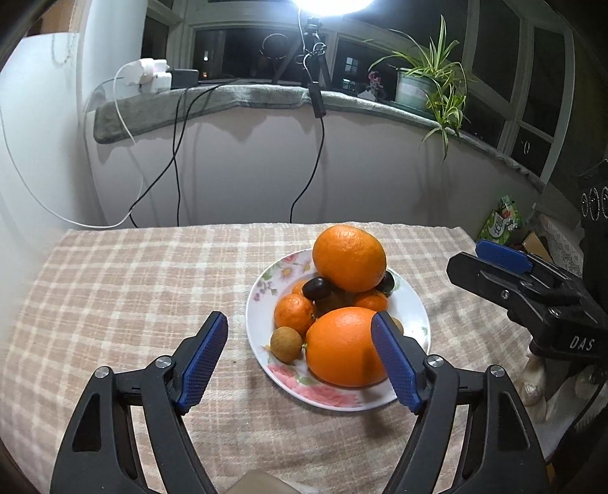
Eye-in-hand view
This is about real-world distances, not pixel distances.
Estimate the distance that separates the spot at pixel x=227, y=236 and the spot at pixel x=307, y=213.
=> 10.1 inches
If I'm looking through this camera, how far away is the spot at pixel x=228, y=424?
=> 5.6 inches
From this vantage point, how far off is the spot at pixel x=440, y=118?
=> 12.4 inches
If I'm looking through this camera, how far away is the spot at pixel x=329, y=390?
=> 6.2 inches
How far away does the spot at pixel x=307, y=213 sit from the point where this was shot?
=> 20.8 inches
what is distance of the spot at pixel x=442, y=217 to the camera
=> 24.0 inches
Checking: how far is the spot at pixel x=227, y=236 from my camera right now?
=> 12.3 inches
what's the real distance the spot at pixel x=442, y=217 to the spot at pixel x=329, y=390
=> 25.4 inches
